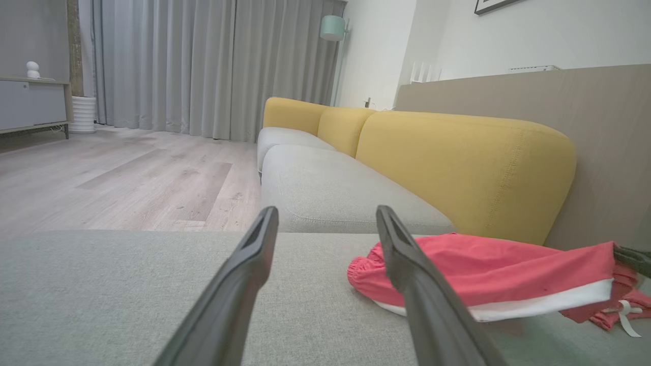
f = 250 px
* **farther object (point (272,178) | the mint-shaded lamp at (333,27)):** The mint-shaded lamp at (333,27)
* **farther object (point (250,23) | the white wall at (533,36)):** Point (250,23)
* **farther object (point (87,247) | point (257,123)):** Point (257,123)
* **farther object (point (431,291) | point (219,219)):** Point (219,219)
* **point (303,122) observed depth:** 2.74 metres
